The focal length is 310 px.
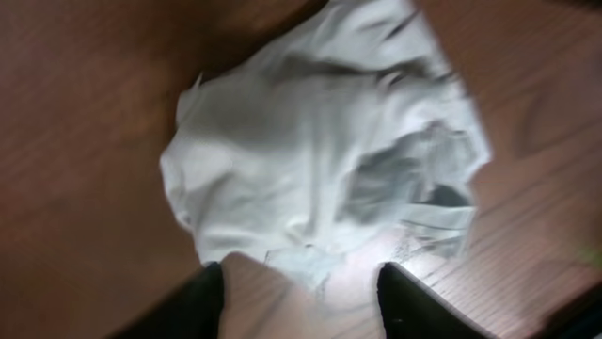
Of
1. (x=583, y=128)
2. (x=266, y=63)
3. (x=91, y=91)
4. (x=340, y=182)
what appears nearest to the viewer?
(x=340, y=182)

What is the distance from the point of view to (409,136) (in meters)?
0.20

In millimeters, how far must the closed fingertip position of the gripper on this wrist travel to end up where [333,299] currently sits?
214

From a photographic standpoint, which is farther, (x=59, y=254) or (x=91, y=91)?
(x=59, y=254)

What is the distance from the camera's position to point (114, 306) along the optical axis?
27.9cm

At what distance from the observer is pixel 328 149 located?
0.18 meters

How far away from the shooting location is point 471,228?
27.9cm

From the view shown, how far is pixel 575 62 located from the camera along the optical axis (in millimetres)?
256

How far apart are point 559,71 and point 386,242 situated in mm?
208

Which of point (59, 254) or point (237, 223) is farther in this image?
point (59, 254)

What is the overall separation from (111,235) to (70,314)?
88mm

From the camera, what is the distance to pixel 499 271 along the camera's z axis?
0.29 metres

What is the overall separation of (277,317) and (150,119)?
0.21 m

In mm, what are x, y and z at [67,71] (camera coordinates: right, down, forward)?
(-188, -78, 241)

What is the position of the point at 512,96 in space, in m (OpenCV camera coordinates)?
(0.179, -0.063, 0.259)

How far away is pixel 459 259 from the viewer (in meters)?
0.28

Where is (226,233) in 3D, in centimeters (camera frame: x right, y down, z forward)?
(-4.8, 3.9, 18.9)

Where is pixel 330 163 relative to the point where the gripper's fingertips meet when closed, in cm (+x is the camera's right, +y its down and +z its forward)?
(1.7, -3.7, 8.5)

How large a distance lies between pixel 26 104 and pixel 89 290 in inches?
6.62

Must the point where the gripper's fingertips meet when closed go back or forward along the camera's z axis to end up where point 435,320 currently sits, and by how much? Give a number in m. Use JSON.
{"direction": "back", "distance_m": 0.036}

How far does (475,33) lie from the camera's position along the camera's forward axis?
0.25 meters

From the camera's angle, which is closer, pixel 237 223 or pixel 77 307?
pixel 237 223

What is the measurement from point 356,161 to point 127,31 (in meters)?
0.21

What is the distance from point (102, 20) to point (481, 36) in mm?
304

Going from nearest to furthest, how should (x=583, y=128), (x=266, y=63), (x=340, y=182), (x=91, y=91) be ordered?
1. (x=340, y=182)
2. (x=266, y=63)
3. (x=91, y=91)
4. (x=583, y=128)

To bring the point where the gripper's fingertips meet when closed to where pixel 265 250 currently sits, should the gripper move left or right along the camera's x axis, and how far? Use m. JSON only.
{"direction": "left", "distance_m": 0.024}

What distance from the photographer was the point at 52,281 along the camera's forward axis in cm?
27.2
